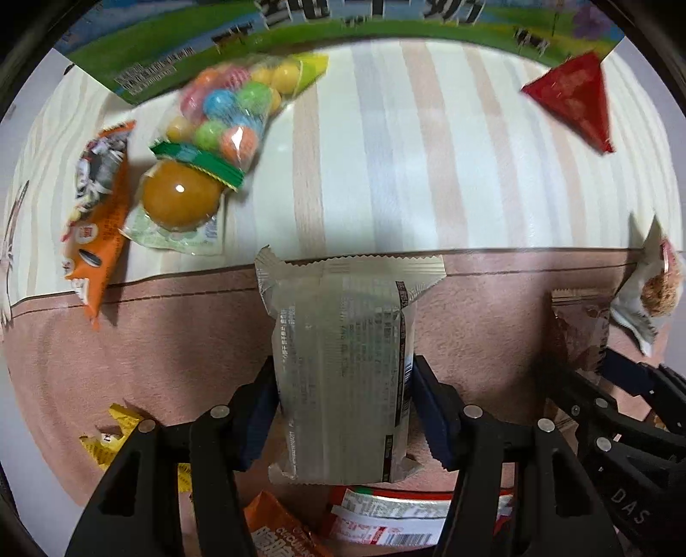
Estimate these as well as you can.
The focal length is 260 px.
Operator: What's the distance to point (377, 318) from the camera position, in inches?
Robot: 3.8 in
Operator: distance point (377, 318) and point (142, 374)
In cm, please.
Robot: 16.9 cm
